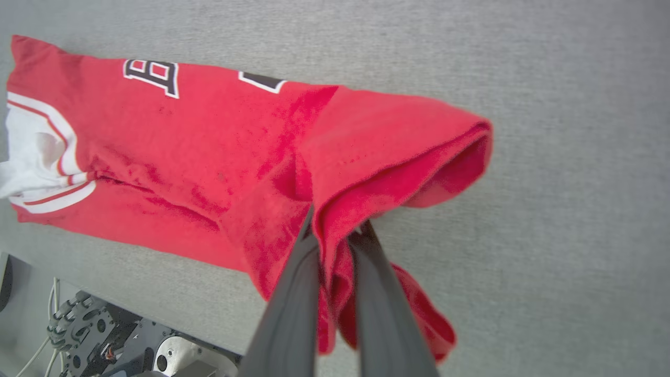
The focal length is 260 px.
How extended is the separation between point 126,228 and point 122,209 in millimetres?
16

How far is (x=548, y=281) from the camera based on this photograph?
13.3 cm

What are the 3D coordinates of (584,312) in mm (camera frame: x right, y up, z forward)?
(134, -68, 127)

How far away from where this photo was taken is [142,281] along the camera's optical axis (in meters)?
0.21

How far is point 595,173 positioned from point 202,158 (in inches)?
9.58

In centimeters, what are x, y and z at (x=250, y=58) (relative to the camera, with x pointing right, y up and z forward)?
(-6.0, 9.3, 18.8)

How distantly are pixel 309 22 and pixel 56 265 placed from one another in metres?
0.34

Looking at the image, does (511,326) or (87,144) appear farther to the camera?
(87,144)

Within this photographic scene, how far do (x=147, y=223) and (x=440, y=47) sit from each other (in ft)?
0.79

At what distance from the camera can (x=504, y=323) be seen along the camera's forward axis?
0.14 meters

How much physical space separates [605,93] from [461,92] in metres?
0.08

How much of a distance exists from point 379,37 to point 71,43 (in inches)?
12.59

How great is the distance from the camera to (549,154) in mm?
137

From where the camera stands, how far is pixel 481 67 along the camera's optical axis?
0.492 feet

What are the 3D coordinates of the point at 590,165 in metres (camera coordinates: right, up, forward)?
(0.139, 0.010, 0.132)

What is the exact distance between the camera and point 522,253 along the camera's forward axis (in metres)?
0.14

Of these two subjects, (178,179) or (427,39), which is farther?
(178,179)

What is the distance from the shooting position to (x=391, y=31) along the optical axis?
6.51 inches

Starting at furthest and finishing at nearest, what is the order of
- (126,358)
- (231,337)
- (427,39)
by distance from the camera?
(126,358) > (231,337) > (427,39)

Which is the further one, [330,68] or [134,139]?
[134,139]

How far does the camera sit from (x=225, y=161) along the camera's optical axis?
0.596 feet

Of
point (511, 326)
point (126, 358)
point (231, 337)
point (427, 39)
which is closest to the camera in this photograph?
point (511, 326)

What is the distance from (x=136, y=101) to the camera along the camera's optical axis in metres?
0.21
